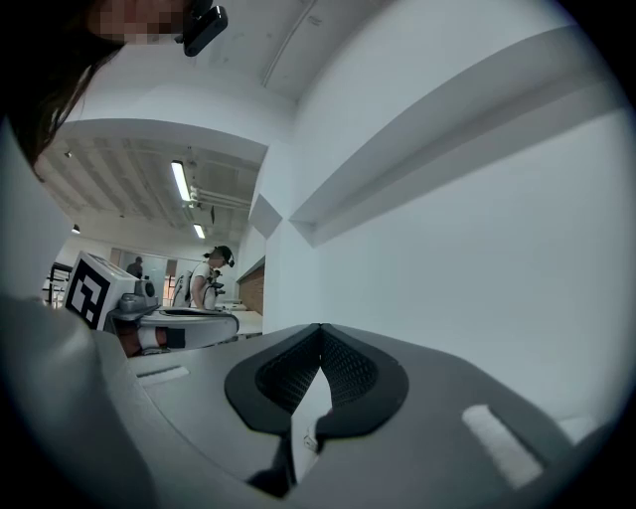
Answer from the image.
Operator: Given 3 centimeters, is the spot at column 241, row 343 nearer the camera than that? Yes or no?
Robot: No
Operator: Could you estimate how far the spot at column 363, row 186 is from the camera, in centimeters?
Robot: Around 54.5 centimeters
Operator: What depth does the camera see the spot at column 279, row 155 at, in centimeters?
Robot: Around 94.2 centimeters
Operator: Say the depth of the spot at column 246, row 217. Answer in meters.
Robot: Around 4.025 meters
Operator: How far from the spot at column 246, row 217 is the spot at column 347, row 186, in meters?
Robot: Around 4.185 meters
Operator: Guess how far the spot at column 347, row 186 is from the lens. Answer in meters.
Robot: Around 0.550 meters
